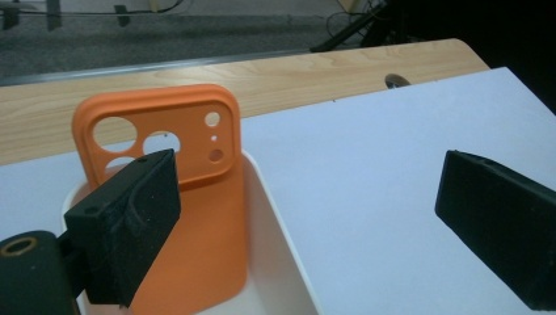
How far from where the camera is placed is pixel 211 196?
0.537ft

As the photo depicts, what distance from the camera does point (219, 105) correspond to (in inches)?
5.60

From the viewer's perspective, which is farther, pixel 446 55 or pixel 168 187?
pixel 446 55

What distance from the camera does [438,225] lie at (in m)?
0.301

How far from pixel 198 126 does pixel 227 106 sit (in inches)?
0.69

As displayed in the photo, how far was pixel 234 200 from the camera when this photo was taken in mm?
172

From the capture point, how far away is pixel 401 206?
30.2 centimetres

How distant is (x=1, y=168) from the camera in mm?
223

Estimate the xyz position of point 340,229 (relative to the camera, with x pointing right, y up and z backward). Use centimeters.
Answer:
(5.9, -6.8, -27.1)

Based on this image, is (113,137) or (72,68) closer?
(113,137)

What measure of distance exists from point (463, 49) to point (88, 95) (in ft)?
2.096

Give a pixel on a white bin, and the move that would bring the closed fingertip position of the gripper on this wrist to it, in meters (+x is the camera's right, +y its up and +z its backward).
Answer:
[279, 230], offset (-0.009, -0.038, -0.045)

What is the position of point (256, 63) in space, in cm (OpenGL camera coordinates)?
(-3.0, 12.8, -38.9)

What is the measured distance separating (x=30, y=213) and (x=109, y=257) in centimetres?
21.3

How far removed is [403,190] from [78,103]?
35.2 cm

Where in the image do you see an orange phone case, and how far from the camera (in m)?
(197, 217), 0.166 m

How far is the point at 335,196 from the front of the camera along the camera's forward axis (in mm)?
288

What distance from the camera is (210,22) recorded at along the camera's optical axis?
1418mm

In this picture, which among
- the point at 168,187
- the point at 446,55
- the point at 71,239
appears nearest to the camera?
the point at 71,239
